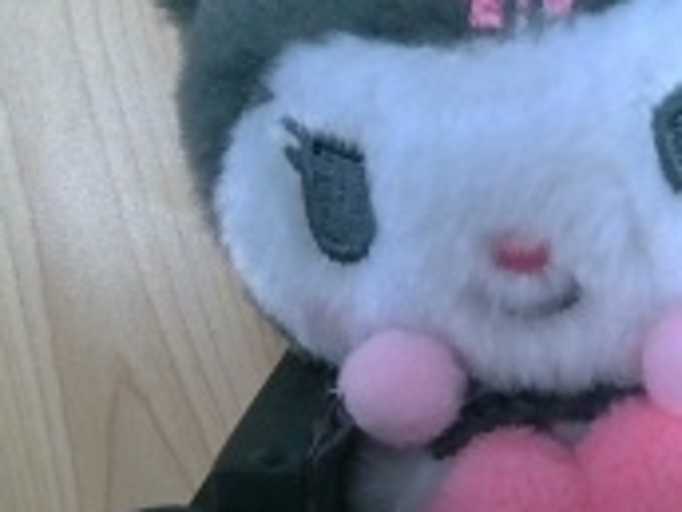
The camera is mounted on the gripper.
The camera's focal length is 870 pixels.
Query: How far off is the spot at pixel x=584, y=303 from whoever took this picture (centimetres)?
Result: about 7.0 centimetres
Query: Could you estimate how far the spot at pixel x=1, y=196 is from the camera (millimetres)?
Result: about 194 millimetres
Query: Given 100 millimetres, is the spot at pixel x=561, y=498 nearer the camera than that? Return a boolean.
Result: true
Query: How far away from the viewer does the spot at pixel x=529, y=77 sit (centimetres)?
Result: about 6.8 centimetres
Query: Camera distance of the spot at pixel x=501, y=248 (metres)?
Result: about 0.070 metres
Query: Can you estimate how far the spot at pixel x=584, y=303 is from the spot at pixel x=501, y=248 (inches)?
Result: about 0.3 inches
